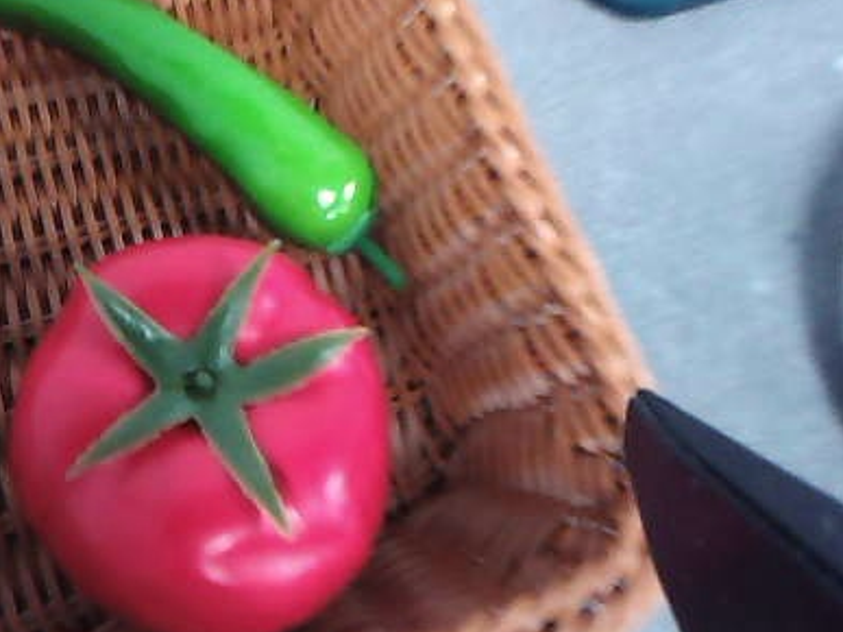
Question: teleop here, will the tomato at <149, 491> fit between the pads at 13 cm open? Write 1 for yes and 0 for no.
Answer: 1

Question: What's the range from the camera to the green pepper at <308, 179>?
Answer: Around 24.6 cm.

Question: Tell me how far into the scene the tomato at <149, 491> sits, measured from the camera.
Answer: 18.0 cm, roughly.

